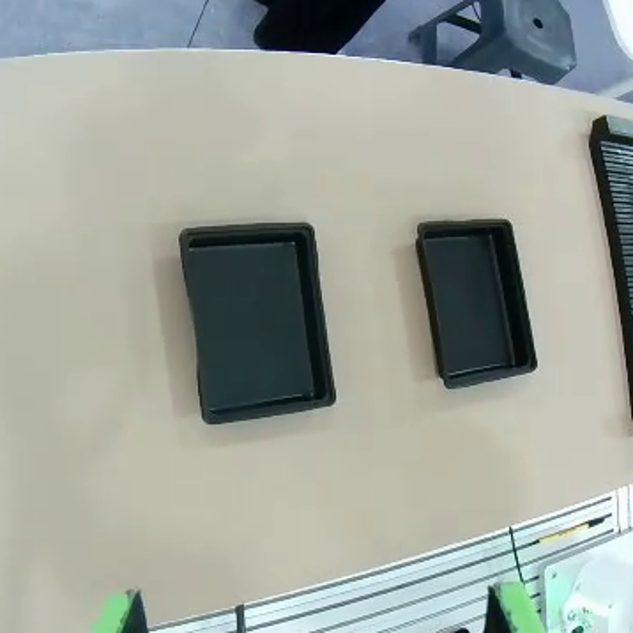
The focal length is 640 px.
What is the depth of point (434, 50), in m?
1.72
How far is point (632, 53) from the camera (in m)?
0.91
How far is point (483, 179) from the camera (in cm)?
75.7
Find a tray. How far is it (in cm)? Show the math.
Pixel: (251, 276)
Edges: (193, 327), (323, 310)
Apparent span = √((323 - 193)² + (327 - 310)²) = 131 px
Actual span ≈ 13.2 cm
Distance = focal length × actual span / apparent span = 640 × 13.2 / 131 = 64.5 cm
